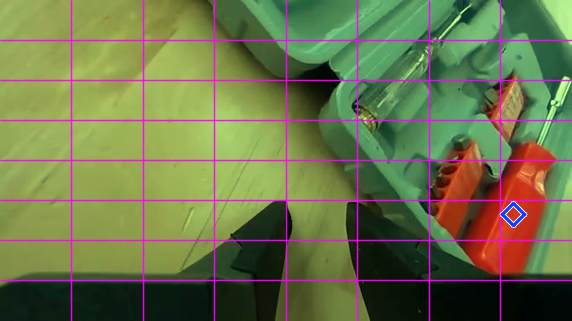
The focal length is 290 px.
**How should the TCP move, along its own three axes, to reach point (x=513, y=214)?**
right: 87 millimeters, then down: 7 millimeters, then forward: 12 millimeters

